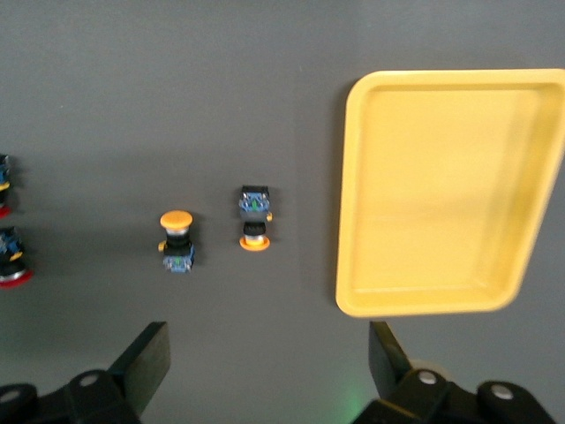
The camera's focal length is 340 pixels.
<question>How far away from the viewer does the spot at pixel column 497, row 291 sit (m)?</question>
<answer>0.503 m</answer>
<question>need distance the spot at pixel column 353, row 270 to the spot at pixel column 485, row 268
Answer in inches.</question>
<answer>7.9 in</answer>
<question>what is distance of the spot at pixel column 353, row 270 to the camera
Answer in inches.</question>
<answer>19.5 in</answer>
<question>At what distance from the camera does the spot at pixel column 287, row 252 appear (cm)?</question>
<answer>48.3 cm</answer>
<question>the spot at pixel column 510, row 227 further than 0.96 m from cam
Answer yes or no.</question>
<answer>No</answer>
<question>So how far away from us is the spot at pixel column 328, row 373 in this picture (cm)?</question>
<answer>58.6 cm</answer>
